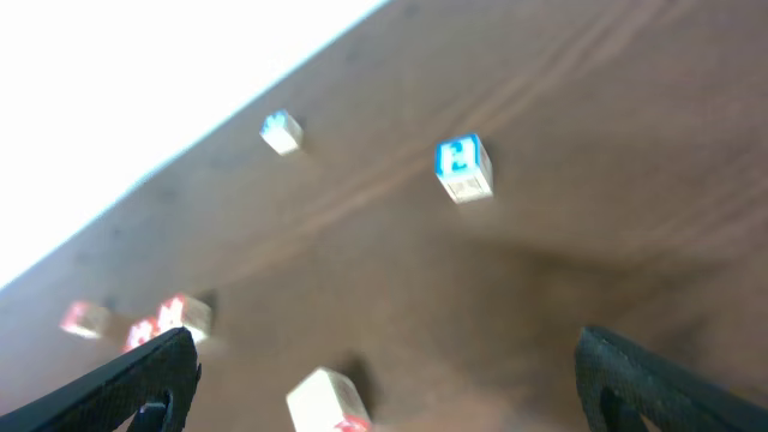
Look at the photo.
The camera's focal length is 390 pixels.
Q: If the picture were flipped upside down, would the red-faced cube at (185, 312) be above the block at (462, 161)?
1. no
2. yes
A: 2. yes
Q: If I exchange the positions of the block at (462, 161) and the red-faced cube at (185, 312), which way does the block at (462, 161) travel in this photo, left or right?
1. left
2. right
A: 1. left
Q: If the gripper ignored the item closer to the image's top edge, which of the red-faced cube at (185, 312) or the block at (462, 161) would it pick?
1. the red-faced cube
2. the block
A: 1. the red-faced cube
Q: Suppose a calibration error shifted a marker from the block at (462, 161) to the red-faced cube at (185, 312). In which direction is the shift, left or right?
1. right
2. left
A: 2. left
